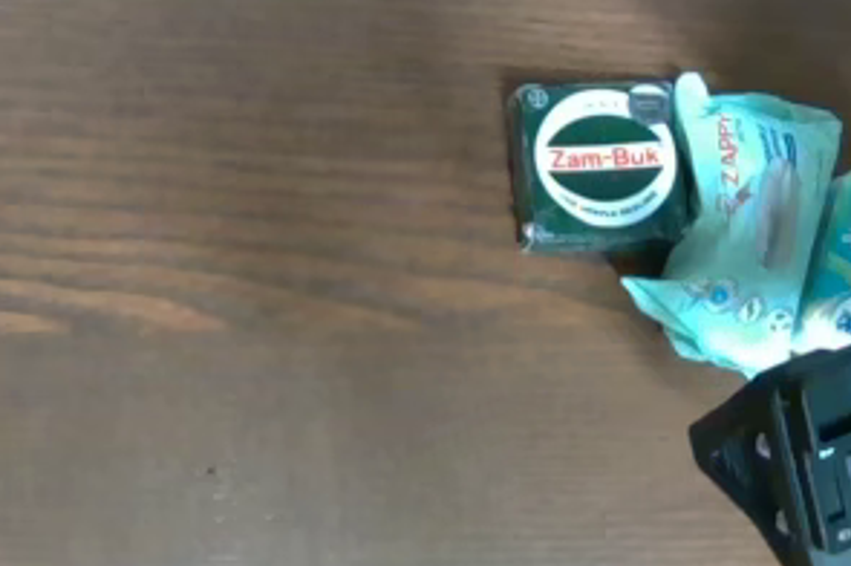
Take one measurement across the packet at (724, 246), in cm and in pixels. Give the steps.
Actual size ≈ 11.1 cm
Opposite edges: (695, 360), (765, 95)
Size in pixels = √((765 − 695)² + (360 − 95)²) = 274 px
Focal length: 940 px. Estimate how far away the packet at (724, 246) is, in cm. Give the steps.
Depth = focal length × actual size ÷ size in pixels = 940 × 11.1 ÷ 274 = 38.1 cm
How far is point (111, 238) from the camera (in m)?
0.364
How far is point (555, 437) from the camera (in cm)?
36.9
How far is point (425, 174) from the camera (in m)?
0.381
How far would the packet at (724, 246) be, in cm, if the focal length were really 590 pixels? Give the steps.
Depth = focal length × actual size ÷ size in pixels = 590 × 11.1 ÷ 274 = 23.9 cm
